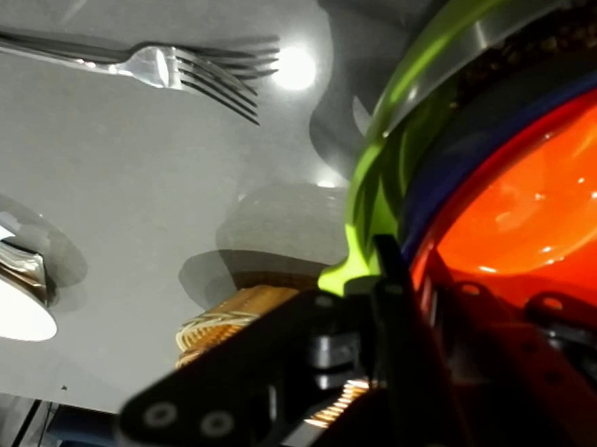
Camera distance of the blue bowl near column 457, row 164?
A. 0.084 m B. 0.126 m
B
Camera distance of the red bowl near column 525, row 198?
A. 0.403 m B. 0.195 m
B
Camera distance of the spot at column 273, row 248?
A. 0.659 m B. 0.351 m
B
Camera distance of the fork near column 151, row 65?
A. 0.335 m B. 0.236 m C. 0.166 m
B
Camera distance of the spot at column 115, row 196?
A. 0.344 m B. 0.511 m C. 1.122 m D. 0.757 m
A
